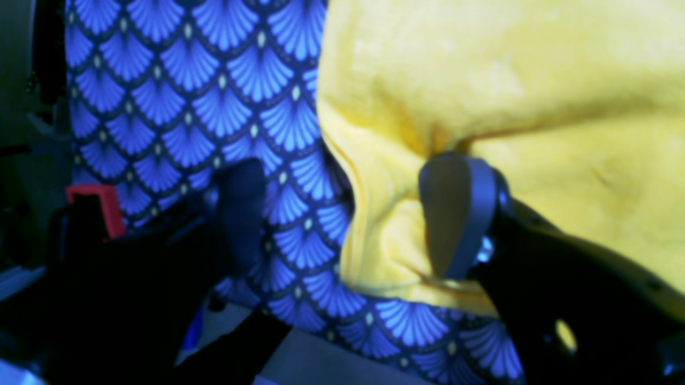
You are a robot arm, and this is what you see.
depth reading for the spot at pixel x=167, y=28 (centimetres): 13
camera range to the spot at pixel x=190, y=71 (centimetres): 13
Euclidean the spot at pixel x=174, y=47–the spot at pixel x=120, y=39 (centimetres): 3
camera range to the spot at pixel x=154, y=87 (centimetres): 14
